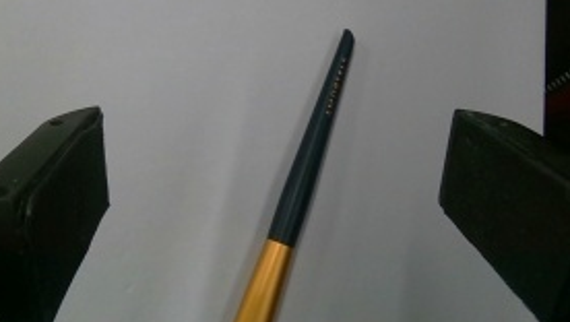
Input: How far away from the viewer does the brush located at [308, 182] sit? I need it in inches. Roughly is fine.
Output: around 8 inches
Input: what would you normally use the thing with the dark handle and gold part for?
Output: probably applying makeup
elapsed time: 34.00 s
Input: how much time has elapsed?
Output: 34.00 seconds have elapsed.
Input: How far is the surface at [178, 306] located from the brush located at [308, 182]? I need it in inches. Roughly is fine.
Output: around 3 inches
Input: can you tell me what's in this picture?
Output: a slim, tapered dark handle with a gold section, likely a brush, lies on a plain pale surface between two black gripper fingers.
Input: Find the distance between the surface at [426, 112] and the camera. I need it in inches. Roughly is fine.
Output: around 9 inches
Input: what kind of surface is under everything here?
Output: it's a plain, light grey or white surface.
